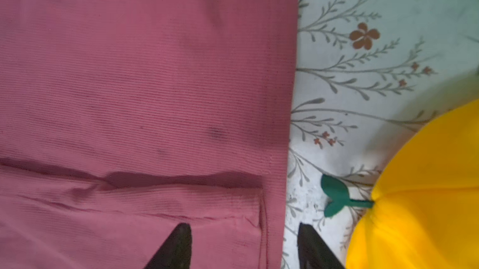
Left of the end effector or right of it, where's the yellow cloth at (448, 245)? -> Hmm, right.
